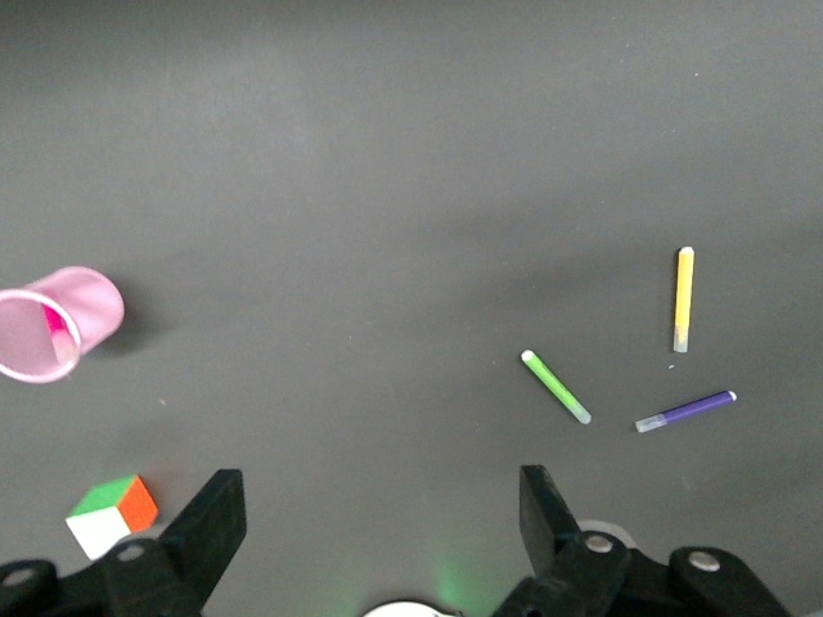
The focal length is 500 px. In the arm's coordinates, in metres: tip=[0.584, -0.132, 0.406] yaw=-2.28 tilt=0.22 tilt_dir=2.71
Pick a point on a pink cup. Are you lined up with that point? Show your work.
Pink cup: pixel (79, 315)
Going straight down, the gripper lands at: (382, 262)
Gap right in the image: about -0.288 m
Gap up in the image: about -0.023 m
Image right, in the arm's axes = (cos(yaw), sin(yaw)) = (cos(-2.28), sin(-2.28)) = (-0.651, -0.759)
Image up, in the arm's axes = (-sin(yaw), cos(yaw)) = (0.759, -0.651)
Move = gap right * image right + gap up * image up = -0.288 * (-0.651, -0.759) + (-0.023) * (0.759, -0.651) = (0.170, 0.234) m
Goal = tip + move = (0.584, -0.132) + (0.170, 0.234) = (0.754, 0.102) m
Length of the move = sqrt(0.170^2 + 0.234^2) = 0.289 m
Lined up (within 0.02 m)? 0.289 >= 0.02, so no
